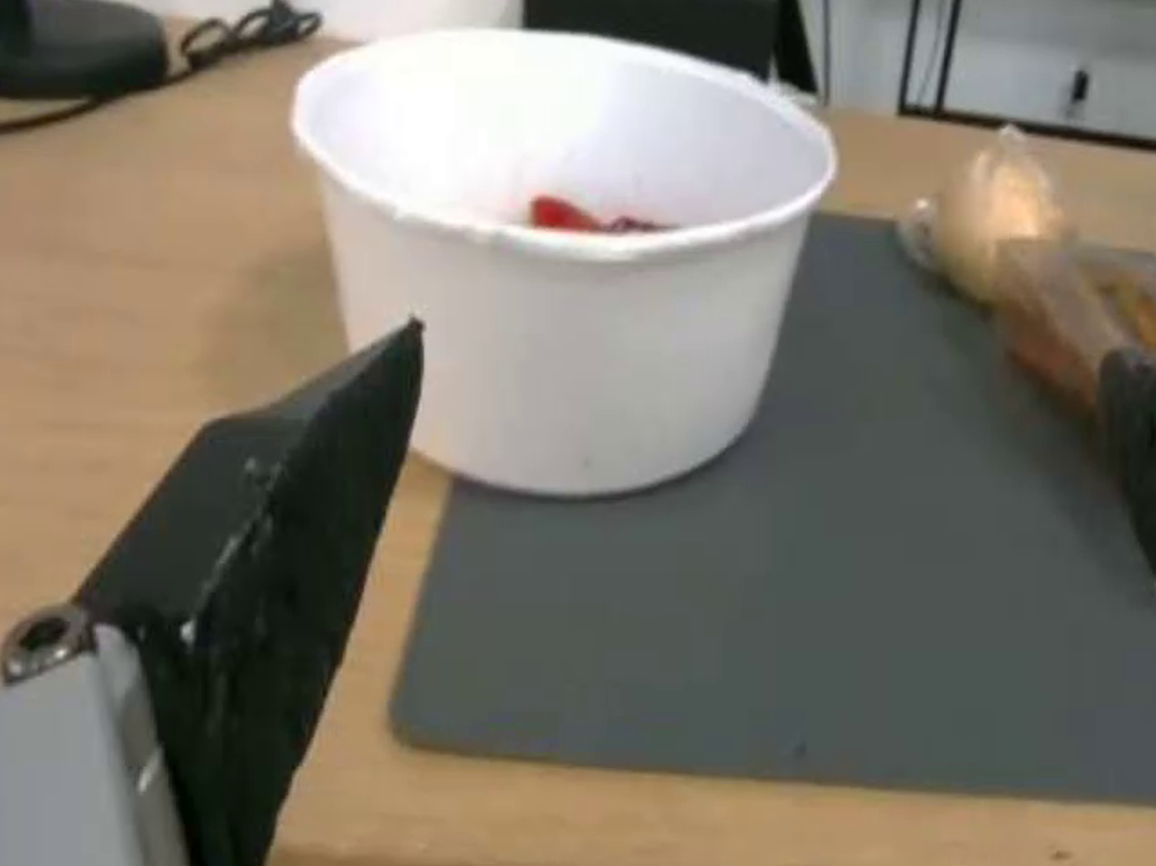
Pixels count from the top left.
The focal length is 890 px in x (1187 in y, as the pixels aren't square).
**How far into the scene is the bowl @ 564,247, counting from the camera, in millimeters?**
289

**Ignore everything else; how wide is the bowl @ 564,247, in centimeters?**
18.3

